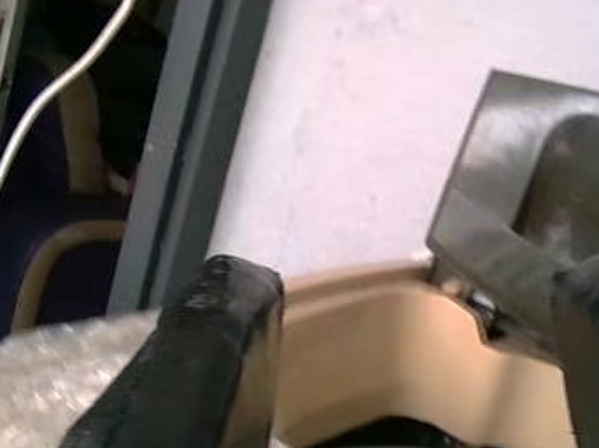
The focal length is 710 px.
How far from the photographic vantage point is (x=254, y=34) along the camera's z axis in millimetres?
785

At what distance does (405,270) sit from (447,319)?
0.146 feet

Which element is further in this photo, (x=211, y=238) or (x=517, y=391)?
(x=211, y=238)

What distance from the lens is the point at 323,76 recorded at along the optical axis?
29.47 inches

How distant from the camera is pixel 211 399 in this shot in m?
0.064

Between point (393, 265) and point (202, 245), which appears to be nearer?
point (393, 265)

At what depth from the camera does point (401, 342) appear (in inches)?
18.27

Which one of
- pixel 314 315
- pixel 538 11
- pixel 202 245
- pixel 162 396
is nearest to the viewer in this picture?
pixel 162 396

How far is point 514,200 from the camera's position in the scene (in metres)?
0.455

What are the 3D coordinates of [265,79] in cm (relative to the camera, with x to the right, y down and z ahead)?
(-3.6, -15.8, 79.0)

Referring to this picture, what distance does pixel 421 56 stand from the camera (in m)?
0.685

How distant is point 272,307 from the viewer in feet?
0.289

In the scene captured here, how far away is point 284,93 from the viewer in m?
0.777

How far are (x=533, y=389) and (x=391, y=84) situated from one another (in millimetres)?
363

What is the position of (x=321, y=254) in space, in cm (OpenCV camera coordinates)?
(2.4, 3.2, 75.4)

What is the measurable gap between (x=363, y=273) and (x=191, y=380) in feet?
1.246

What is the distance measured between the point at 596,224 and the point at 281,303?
382mm

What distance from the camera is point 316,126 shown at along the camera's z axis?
2.474ft

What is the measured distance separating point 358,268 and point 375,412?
9.6cm

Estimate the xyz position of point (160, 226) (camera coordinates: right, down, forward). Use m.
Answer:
(-0.154, 0.003, 0.811)

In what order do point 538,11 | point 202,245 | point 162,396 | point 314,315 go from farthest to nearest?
point 202,245
point 538,11
point 314,315
point 162,396

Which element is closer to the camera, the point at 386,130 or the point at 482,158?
the point at 482,158
